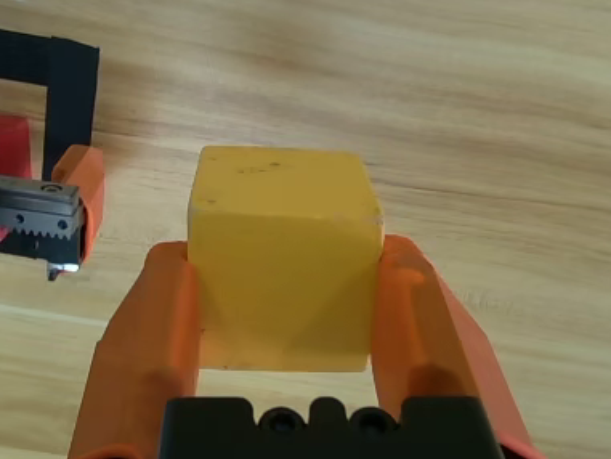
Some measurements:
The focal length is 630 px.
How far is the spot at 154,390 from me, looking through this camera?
9.7 centimetres

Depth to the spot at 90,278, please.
29.1 centimetres

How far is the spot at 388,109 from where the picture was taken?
26.7 centimetres

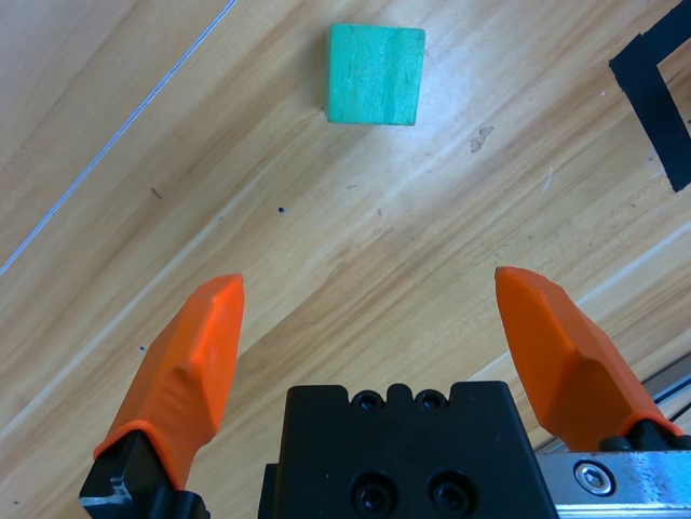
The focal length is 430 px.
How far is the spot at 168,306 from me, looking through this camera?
27.2 centimetres

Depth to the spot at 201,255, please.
25.9 centimetres

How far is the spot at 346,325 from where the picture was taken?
29.3 centimetres

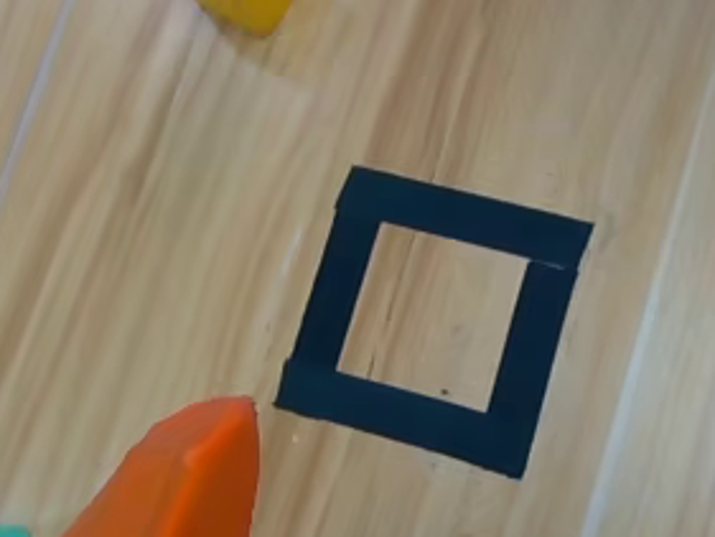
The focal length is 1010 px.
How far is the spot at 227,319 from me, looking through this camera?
41.8 centimetres

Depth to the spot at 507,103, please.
40.6 centimetres

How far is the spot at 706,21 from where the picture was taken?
38.9 centimetres

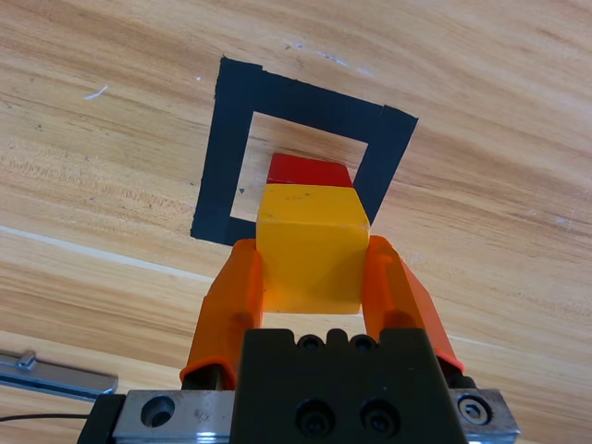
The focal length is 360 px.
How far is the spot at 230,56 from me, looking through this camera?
17.4 centimetres

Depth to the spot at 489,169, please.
19.8 centimetres

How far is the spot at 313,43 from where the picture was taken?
17.0 centimetres

